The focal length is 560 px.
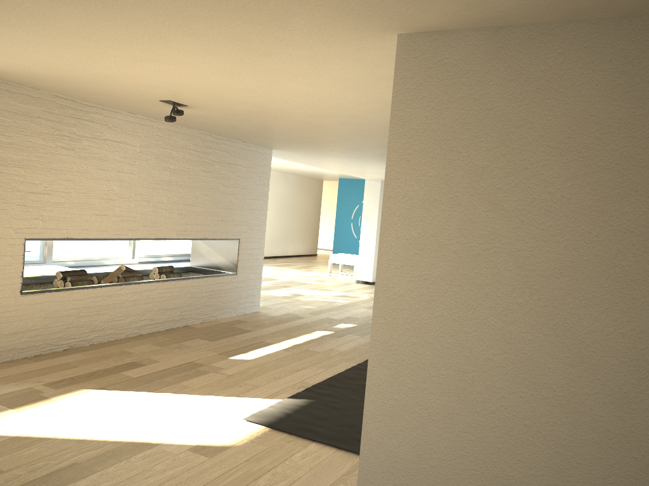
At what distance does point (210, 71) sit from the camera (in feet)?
9.94

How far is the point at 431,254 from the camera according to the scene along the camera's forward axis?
2084mm

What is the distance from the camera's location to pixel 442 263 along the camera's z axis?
2.06 meters

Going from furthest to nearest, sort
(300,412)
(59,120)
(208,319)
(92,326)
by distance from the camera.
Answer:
(208,319) → (92,326) → (59,120) → (300,412)

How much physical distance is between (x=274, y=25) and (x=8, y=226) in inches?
108

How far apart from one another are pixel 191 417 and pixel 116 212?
218cm

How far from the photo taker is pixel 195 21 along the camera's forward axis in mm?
2208

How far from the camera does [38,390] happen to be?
11.4 ft

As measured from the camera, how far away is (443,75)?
6.78 ft

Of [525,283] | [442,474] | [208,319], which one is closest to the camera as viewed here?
[525,283]

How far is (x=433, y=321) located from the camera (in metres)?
2.08

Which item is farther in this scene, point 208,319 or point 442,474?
point 208,319

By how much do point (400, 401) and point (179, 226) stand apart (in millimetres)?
3752

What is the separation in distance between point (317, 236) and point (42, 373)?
1262cm

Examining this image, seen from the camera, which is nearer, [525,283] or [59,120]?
[525,283]

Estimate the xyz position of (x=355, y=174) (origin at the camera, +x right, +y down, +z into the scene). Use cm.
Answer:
(53, -105, 966)

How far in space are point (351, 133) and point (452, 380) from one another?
3166mm

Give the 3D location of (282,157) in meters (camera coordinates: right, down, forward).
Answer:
(-0.57, -1.06, 7.57)

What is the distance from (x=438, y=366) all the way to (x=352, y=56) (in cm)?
138

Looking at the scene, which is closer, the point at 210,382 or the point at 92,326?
the point at 210,382

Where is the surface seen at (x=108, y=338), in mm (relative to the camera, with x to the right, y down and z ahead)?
(-1842, 873, 4783)

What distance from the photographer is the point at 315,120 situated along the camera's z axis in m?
4.33

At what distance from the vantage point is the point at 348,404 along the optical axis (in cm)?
367
